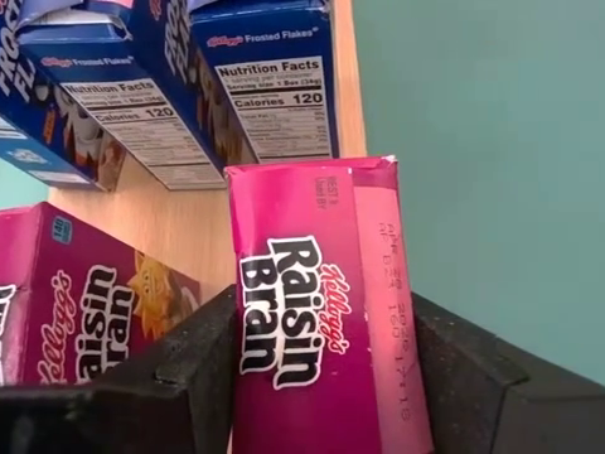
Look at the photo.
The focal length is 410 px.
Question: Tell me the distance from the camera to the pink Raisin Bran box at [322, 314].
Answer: 86 millimetres

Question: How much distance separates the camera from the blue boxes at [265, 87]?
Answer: 146 millimetres

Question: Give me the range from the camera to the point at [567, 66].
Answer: 282 millimetres

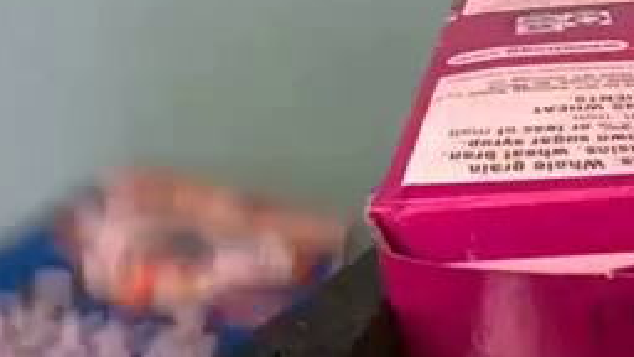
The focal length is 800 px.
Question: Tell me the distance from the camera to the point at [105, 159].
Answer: 256 millimetres

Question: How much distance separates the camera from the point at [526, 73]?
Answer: 107 millimetres

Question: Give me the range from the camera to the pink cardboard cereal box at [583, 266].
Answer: 73 millimetres

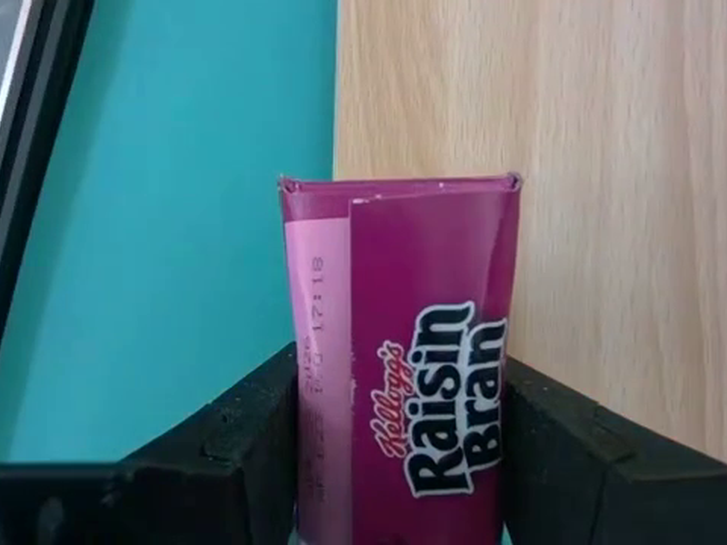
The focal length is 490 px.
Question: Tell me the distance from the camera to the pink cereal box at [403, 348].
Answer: 77 millimetres

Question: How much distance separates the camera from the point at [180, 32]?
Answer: 241 millimetres

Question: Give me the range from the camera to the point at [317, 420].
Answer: 80 millimetres

